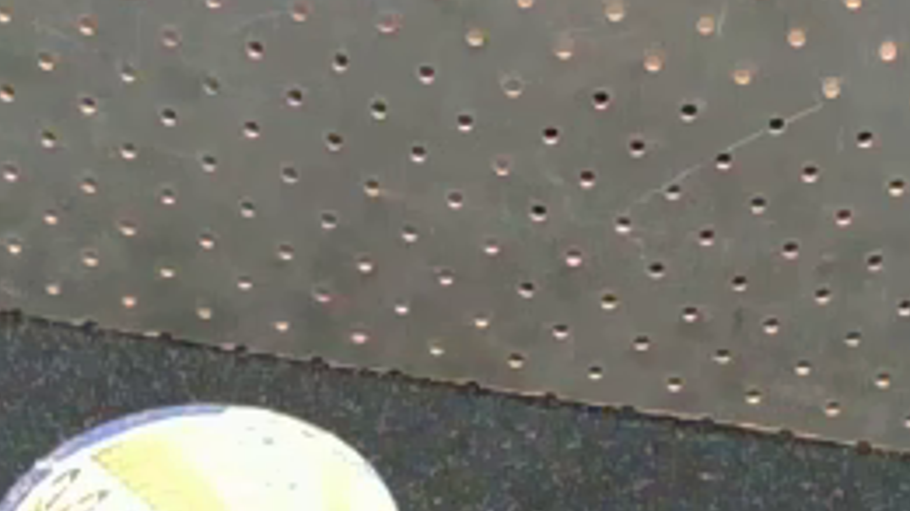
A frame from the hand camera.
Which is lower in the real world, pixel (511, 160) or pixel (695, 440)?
pixel (695, 440)
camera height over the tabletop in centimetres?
23.0 centimeters
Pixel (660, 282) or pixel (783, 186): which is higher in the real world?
pixel (783, 186)
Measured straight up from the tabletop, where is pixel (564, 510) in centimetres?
0.0 centimeters
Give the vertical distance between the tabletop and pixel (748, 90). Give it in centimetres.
11.2 centimeters
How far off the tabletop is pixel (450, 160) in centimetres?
7.7 centimeters
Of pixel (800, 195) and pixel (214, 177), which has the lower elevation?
pixel (214, 177)
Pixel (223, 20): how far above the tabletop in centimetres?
11.0 centimeters
